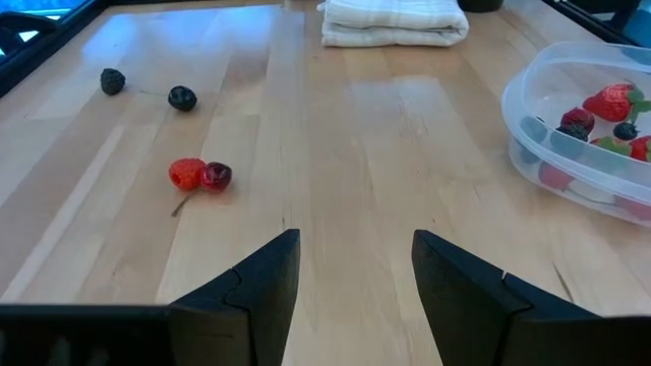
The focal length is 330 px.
Question: Suppose the blackberry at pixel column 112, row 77 stays put and the red cherry at pixel column 218, row 173 is blown toward it. Would the red cherry at pixel column 218, row 173 drift to the right in the photo?
1: no 2: yes
Answer: 1: no

Question: Sweeping across the picture rightward, which of the dark berry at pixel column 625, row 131 or the red cherry at pixel column 218, row 173 gets touched last?
1: the dark berry 2: the red cherry
Answer: 1: the dark berry

Question: Rotate the picture so its left edge becomes the top. Is the blackberry now above or below the dark berry?
1: above 2: below
Answer: 1: above

